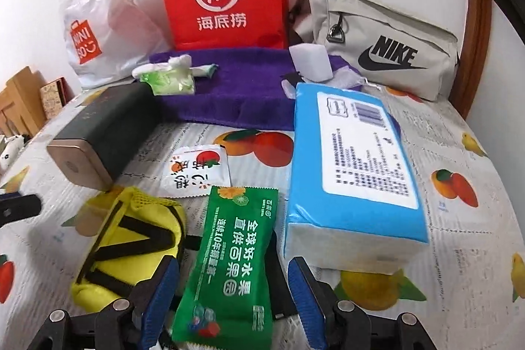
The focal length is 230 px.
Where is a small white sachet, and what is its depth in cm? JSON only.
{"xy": [197, 170], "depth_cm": 20.8}
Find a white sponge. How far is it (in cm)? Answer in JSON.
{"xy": [312, 61], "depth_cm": 25.1}
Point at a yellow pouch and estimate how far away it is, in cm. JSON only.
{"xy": [128, 243], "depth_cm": 15.3}
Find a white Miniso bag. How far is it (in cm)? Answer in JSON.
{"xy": [95, 35], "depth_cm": 29.4}
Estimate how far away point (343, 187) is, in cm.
11.5
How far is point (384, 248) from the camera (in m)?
0.10
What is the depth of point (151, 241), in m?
0.15
